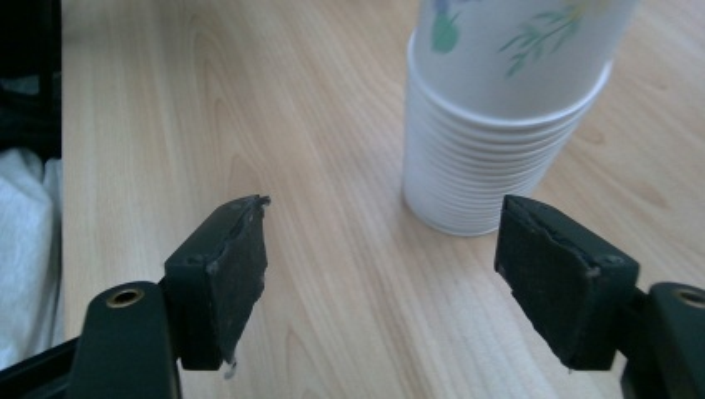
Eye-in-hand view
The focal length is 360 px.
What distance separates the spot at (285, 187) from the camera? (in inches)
That's 9.5 in.
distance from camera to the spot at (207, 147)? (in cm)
I'd estimate 26.4 cm.
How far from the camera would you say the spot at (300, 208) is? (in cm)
Somewhere near 23.2 cm.
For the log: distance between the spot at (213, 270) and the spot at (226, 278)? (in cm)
Around 0.7 cm, point to point.
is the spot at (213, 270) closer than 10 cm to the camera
yes
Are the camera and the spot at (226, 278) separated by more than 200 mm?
no
